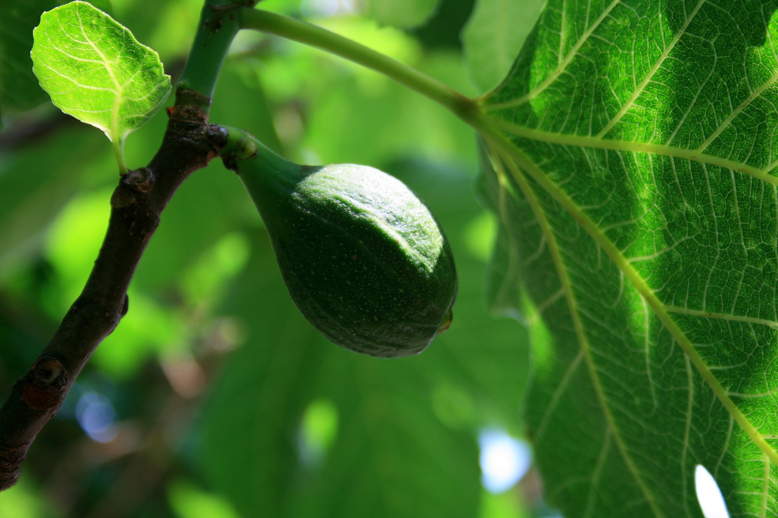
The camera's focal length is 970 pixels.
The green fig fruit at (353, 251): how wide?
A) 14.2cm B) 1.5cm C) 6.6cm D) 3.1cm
D
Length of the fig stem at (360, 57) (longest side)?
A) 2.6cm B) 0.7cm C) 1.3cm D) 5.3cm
D
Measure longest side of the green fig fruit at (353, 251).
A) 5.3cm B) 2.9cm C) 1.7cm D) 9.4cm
A
